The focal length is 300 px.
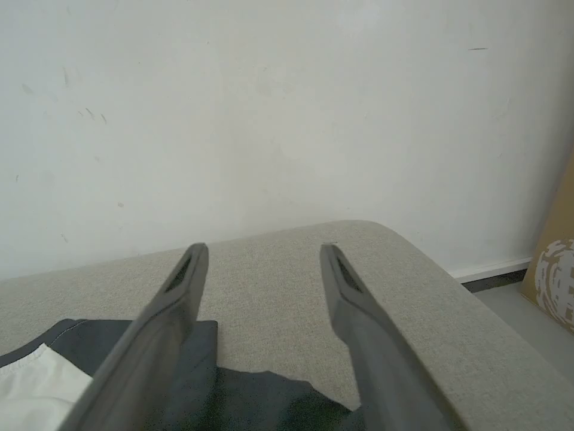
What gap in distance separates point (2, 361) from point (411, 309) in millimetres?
405

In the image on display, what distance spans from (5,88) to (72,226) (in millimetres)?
246

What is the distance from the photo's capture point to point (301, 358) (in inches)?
10.05

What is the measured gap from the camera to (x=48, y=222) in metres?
0.511

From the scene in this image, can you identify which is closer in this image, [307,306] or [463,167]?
[307,306]

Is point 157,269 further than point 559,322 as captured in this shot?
No

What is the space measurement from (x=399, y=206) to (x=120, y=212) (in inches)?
22.31

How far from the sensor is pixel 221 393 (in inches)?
8.80

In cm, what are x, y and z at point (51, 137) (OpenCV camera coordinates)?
(-38.5, -12.7, 44.8)

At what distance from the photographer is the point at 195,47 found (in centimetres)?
43.5

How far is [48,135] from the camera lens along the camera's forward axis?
17.53 inches

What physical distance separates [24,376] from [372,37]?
2.036ft

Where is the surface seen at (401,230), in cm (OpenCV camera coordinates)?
(25.8, 3.5, 68.7)

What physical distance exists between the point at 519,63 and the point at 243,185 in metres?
0.566

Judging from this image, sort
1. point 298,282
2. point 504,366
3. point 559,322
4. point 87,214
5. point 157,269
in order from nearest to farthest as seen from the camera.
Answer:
1. point 504,366
2. point 298,282
3. point 157,269
4. point 87,214
5. point 559,322

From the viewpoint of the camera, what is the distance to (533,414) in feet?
0.721

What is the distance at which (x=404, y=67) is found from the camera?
0.520 meters

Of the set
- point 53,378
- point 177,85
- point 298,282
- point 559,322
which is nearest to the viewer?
point 53,378

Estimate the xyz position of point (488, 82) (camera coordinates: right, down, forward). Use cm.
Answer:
(37.7, -24.8, 56.6)

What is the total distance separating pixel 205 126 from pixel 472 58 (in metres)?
0.488

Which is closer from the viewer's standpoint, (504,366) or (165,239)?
(504,366)

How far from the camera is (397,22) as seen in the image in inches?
18.96

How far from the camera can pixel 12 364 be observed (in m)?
0.249
